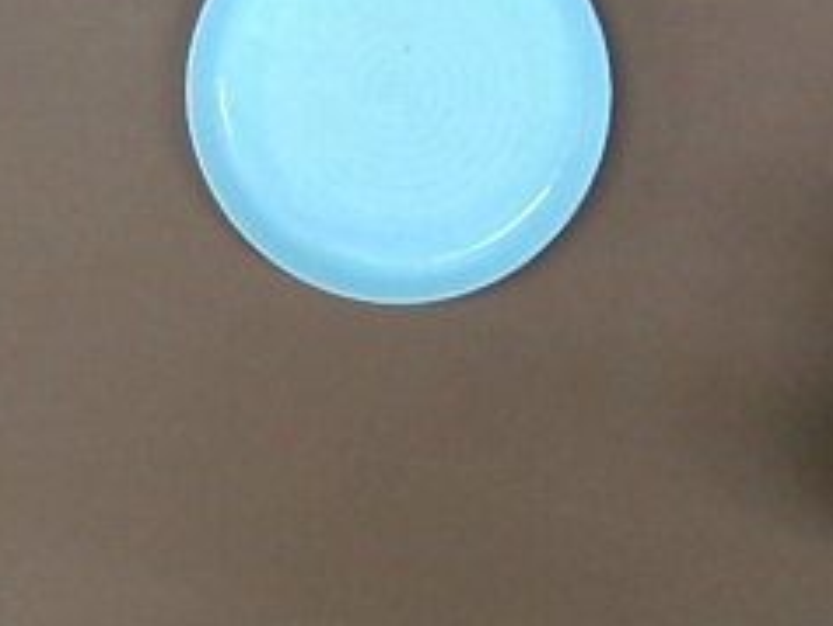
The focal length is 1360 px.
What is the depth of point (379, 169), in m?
0.612
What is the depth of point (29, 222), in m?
0.621
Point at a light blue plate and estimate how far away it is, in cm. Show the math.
Location: (400, 71)
Edges: (190, 92), (610, 92)
Size in the image = 610 - 190 = 420 px
Actual size ~ 18.5 cm
Distance from the camera = focal length * actual size / size in the image = 1360 * 18.5 / 420 = 59.9 cm
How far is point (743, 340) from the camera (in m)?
0.631
